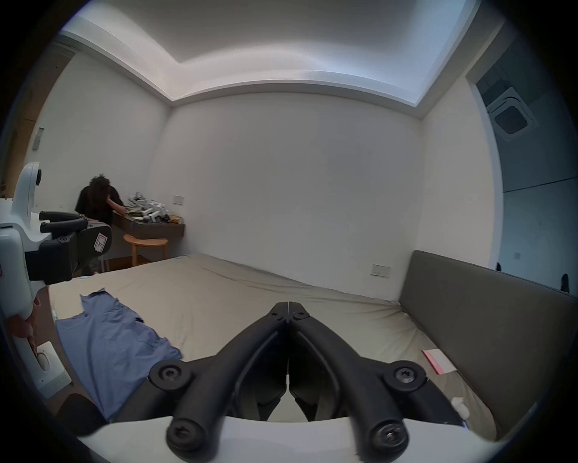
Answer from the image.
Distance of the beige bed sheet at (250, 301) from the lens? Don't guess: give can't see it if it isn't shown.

approx. 0.94 m

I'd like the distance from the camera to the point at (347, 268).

approx. 1.36 m

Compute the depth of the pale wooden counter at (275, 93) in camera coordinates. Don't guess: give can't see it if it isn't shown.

can't see it

